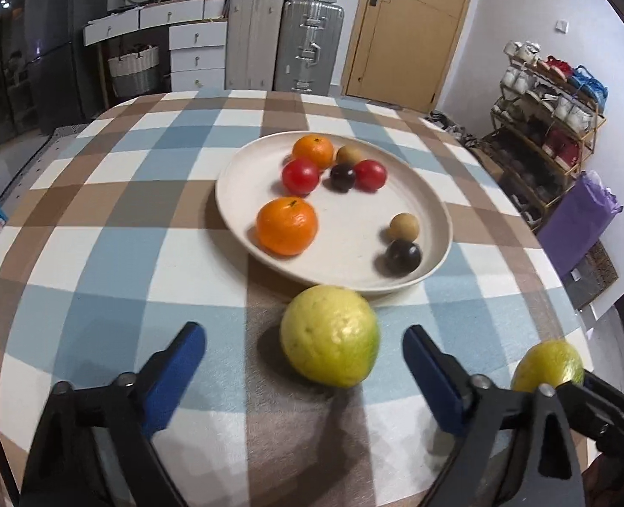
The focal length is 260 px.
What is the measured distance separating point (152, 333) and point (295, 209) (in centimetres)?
11.9

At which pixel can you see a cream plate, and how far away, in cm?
(353,228), 21.3 cm

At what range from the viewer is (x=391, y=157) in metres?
0.263

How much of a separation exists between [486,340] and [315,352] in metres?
0.153

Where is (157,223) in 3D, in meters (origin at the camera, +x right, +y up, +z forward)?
(-0.124, 0.024, 0.184)

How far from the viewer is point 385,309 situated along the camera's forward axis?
6.78 inches

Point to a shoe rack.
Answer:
(554, 125)

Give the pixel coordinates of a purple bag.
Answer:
(580, 223)

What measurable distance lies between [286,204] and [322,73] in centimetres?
158.7

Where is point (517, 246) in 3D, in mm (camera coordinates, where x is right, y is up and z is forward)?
(263, 9, 260)

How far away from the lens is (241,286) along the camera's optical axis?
16.5 centimetres

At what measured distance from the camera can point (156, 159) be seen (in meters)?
0.239

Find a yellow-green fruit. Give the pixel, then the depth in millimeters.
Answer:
(329, 337), 106 millimeters

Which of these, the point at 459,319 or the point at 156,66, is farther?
the point at 156,66

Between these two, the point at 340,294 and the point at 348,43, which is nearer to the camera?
the point at 340,294

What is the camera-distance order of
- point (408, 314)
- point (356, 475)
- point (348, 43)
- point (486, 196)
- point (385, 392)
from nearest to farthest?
1. point (356, 475)
2. point (385, 392)
3. point (408, 314)
4. point (486, 196)
5. point (348, 43)

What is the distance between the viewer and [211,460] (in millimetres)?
95

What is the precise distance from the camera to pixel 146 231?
6.98 inches

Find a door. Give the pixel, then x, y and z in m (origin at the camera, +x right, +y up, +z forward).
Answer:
[404,39], at (0.793, 1.767, 1.546)

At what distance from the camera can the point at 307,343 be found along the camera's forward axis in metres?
0.108

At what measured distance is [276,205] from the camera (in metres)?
0.166

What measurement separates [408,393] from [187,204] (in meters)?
0.218
